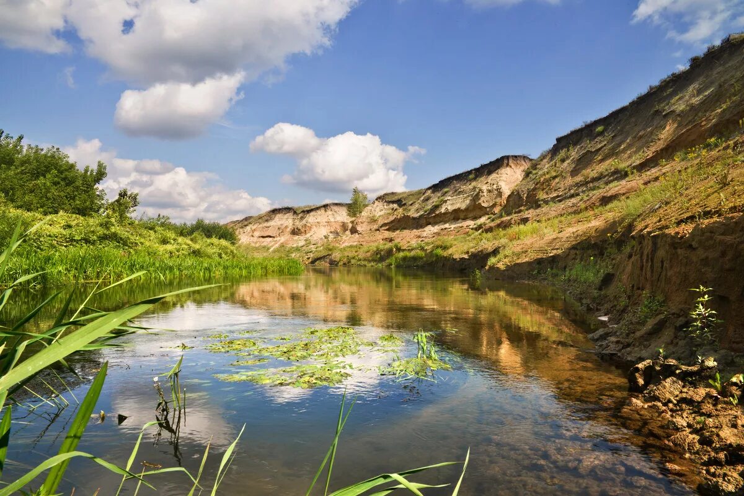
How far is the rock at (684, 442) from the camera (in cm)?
384.4
